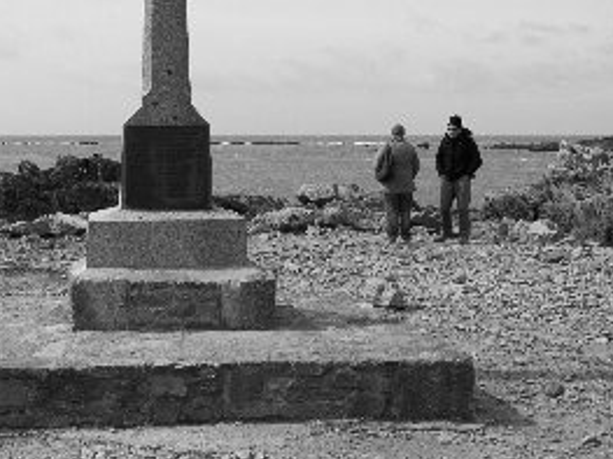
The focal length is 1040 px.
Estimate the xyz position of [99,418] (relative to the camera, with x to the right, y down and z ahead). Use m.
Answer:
(-1.19, 1.08, 5.93)

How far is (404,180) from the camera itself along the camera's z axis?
15.8 meters

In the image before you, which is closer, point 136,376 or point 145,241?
point 136,376

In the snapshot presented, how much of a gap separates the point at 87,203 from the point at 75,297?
56.1 ft

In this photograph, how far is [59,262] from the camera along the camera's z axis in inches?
556

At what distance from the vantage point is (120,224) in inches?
289

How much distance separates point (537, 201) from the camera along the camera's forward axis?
20751 mm

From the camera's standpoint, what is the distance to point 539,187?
2129 centimetres

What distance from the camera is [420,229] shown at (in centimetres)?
1892

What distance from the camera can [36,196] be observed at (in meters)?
23.9

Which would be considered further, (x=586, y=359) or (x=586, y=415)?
(x=586, y=359)

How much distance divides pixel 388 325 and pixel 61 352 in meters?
2.42

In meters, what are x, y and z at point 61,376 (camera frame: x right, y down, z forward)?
(-1.40, 0.84, 5.89)

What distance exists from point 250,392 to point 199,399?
0.30 meters

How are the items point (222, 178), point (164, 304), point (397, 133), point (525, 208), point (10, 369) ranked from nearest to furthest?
point (10, 369), point (164, 304), point (397, 133), point (525, 208), point (222, 178)

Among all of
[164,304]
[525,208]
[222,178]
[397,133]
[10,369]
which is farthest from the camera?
[222,178]

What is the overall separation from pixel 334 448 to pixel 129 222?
2510 mm

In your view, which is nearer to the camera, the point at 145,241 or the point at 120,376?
the point at 120,376

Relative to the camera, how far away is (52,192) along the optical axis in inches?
967

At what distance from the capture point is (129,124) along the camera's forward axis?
302 inches

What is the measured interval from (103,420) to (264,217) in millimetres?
13585

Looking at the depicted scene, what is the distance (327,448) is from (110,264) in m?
2.45

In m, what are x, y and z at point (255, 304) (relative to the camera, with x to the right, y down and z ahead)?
(-0.36, 0.51, 7.20)
